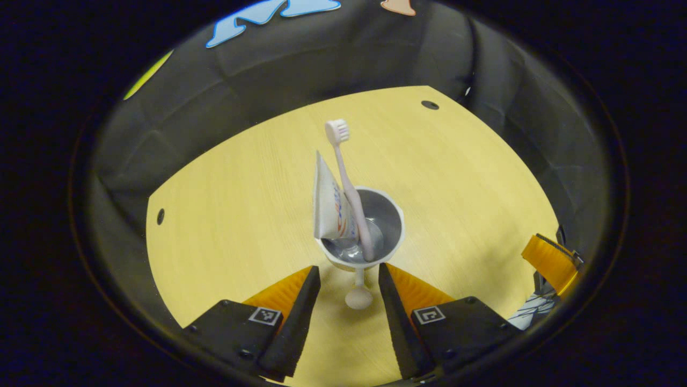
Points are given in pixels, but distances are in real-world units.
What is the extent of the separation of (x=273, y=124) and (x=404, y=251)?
0.459m

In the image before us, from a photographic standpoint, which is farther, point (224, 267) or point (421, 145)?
point (421, 145)

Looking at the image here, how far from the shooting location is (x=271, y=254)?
0.250 m

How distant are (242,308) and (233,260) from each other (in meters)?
0.242

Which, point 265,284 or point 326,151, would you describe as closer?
point 265,284

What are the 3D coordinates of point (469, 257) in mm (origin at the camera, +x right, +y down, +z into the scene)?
(215, 117, 218)

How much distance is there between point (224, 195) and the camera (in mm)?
311

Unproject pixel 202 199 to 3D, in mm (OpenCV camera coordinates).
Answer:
(-342, 6, 312)

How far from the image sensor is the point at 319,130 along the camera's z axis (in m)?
0.372

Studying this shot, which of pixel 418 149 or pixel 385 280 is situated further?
pixel 418 149

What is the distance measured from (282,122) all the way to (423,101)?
0.429 meters

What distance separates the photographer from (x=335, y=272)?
0.233 meters

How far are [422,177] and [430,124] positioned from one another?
195 millimetres

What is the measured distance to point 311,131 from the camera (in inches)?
14.72

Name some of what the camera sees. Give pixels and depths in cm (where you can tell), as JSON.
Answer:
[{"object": "white cup", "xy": [394, 237]}, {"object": "yellow desktop", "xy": [473, 183], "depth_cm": 28.0}, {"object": "white toothpaste tube", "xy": [327, 207]}, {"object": "pale pink toothbrush", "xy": [356, 206]}]

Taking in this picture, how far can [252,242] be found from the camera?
0.856ft

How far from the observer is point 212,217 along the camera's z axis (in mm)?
288

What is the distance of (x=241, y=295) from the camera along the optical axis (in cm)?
21.3
